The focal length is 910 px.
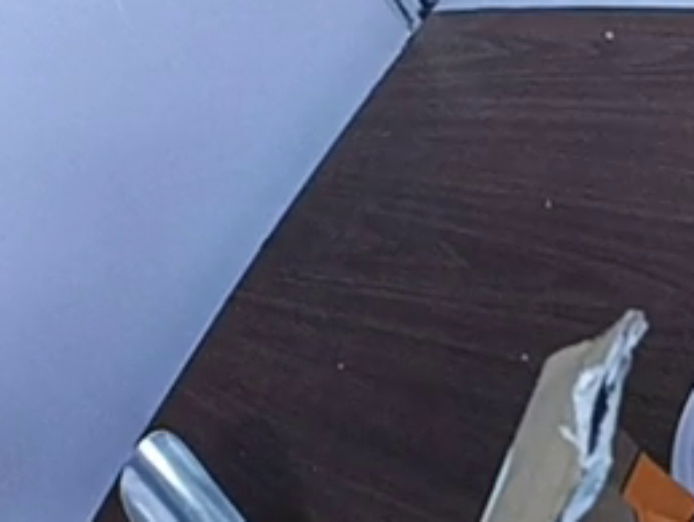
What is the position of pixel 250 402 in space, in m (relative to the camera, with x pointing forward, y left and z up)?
(0.602, 0.065, -0.093)

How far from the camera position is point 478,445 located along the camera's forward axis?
18.43 inches

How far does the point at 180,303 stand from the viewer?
28.51 inches

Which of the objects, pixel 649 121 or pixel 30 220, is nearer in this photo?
pixel 649 121

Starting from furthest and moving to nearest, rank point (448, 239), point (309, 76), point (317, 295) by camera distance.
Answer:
point (309, 76) → point (317, 295) → point (448, 239)

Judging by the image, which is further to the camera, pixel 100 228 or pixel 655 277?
pixel 100 228

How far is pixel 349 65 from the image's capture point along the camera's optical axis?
81.2cm

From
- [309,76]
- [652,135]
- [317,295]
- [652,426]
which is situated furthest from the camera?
[309,76]

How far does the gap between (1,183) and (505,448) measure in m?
0.395

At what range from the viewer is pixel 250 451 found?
1.881 ft

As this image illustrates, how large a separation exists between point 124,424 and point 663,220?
0.439 metres

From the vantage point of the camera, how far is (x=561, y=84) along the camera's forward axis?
24.27 inches

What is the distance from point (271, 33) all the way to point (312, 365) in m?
0.311

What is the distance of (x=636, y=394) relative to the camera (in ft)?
1.417

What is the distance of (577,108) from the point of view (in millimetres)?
591

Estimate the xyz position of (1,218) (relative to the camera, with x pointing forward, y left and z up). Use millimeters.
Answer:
(620, 247, 34)

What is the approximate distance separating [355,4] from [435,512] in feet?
1.650

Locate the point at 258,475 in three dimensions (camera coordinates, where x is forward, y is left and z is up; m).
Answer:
(0.557, 0.057, -0.131)

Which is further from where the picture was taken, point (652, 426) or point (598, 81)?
point (598, 81)

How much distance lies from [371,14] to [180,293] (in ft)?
1.006

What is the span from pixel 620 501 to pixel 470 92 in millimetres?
545

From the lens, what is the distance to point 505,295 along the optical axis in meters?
0.525

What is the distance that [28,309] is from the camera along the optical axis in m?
0.641
